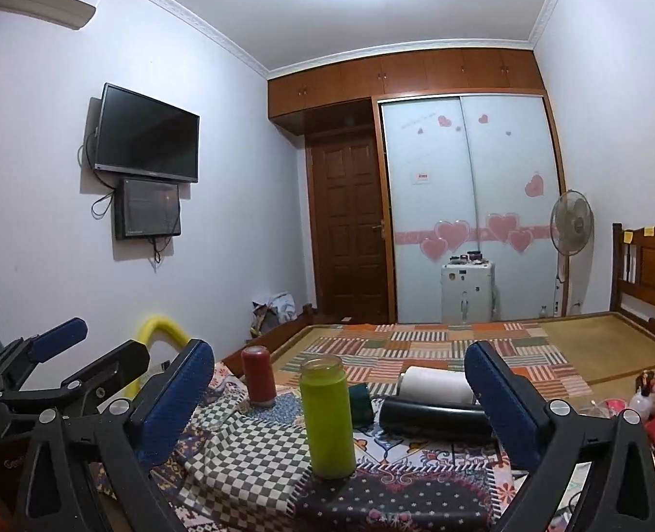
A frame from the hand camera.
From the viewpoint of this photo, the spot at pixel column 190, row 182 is 155cm away.
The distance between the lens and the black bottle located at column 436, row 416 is 39cm.
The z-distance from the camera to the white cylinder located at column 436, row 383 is 46cm.
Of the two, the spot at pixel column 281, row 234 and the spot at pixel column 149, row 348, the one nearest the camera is the spot at pixel column 149, row 348.
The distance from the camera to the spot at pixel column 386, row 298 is 298cm.
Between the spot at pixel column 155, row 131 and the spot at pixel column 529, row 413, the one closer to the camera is the spot at pixel column 529, row 413.
